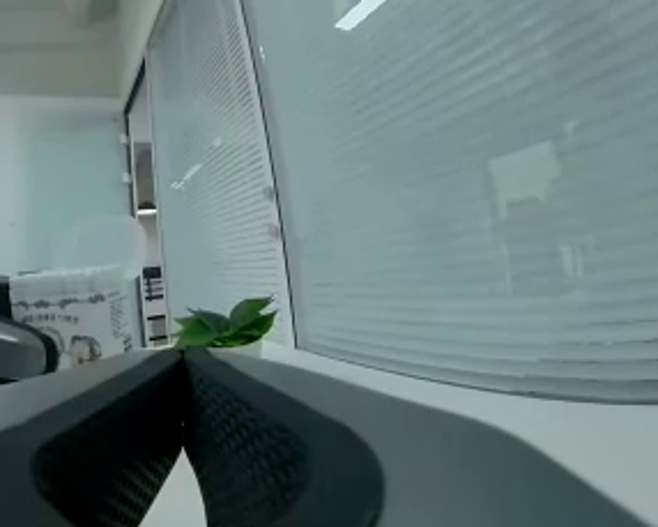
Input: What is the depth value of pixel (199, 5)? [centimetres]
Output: Close to 101 centimeters.
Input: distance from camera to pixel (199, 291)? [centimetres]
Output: Around 128 centimeters.
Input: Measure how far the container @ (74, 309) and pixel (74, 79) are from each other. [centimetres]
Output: It's about 296 centimeters.
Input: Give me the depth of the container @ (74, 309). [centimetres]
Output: 15 centimeters or so.
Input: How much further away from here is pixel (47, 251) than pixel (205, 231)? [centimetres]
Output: Just about 69 centimeters.
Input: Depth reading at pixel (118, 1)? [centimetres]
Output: Depth: 206 centimeters.
